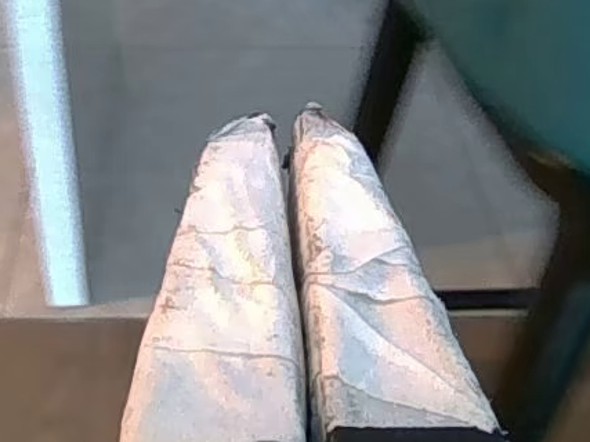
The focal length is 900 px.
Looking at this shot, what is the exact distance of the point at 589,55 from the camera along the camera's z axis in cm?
33.1

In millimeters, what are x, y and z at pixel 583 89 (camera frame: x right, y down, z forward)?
(104, -49, 339)

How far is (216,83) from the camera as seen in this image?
1.401 metres

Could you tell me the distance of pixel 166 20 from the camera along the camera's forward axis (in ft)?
5.069

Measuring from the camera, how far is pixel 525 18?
35.4cm

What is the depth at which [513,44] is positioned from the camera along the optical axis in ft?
1.201

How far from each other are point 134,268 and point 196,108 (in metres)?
0.353

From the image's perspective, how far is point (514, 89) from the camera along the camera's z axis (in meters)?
0.370

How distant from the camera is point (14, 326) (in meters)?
0.992

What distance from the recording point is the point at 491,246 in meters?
1.162

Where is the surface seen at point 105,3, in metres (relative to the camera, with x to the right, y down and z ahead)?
(-0.255, -0.292, 1.173)

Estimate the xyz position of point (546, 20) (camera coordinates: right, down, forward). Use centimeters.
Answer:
(9.1, -7.4, 34.0)

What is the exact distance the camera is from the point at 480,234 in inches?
46.39
